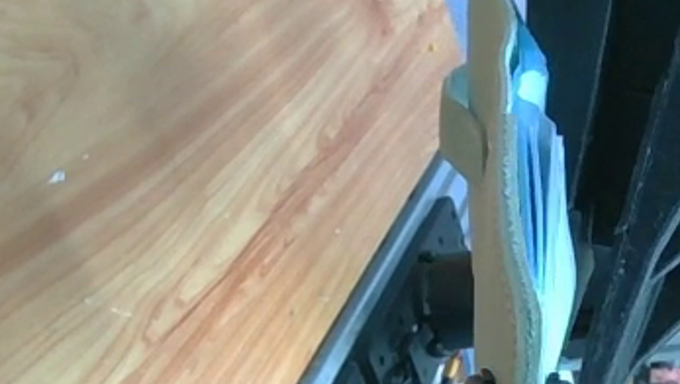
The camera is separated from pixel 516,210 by 12.6 centimetres.
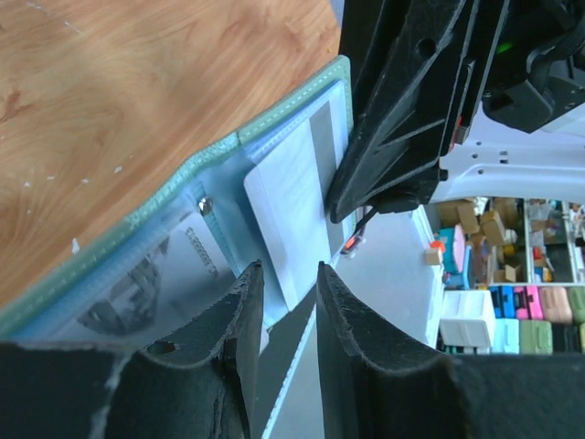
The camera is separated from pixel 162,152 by 31.3 centimetres.
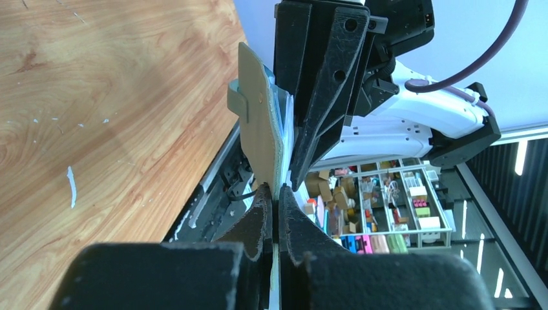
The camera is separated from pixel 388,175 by 513.2 centimetres.
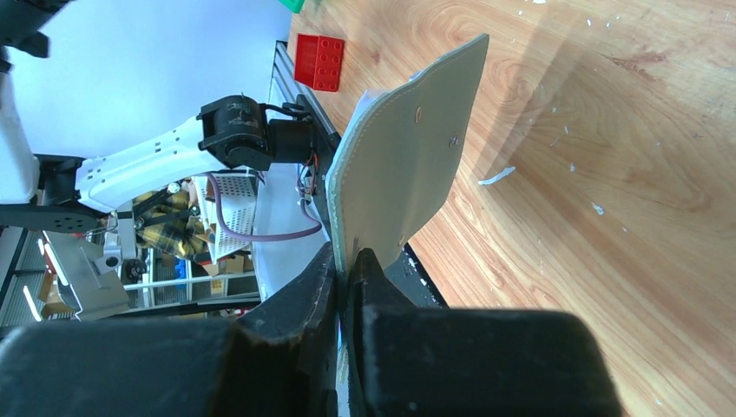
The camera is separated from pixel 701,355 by 15.3 centimetres.
